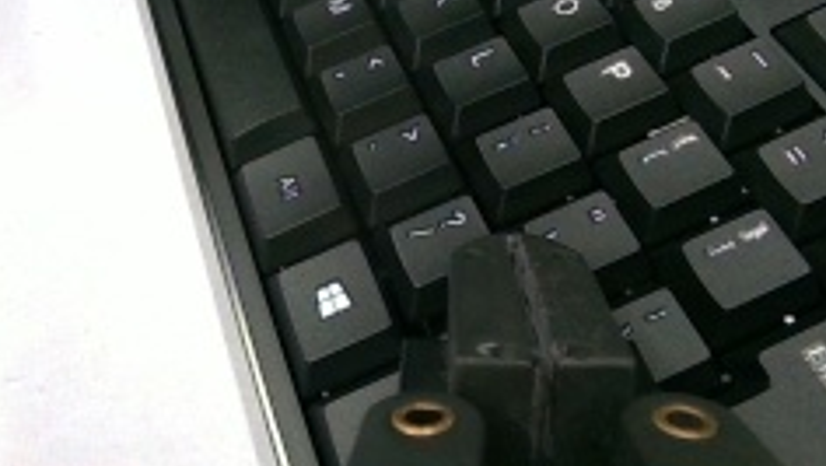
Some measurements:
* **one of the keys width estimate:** 1.7 centimetres
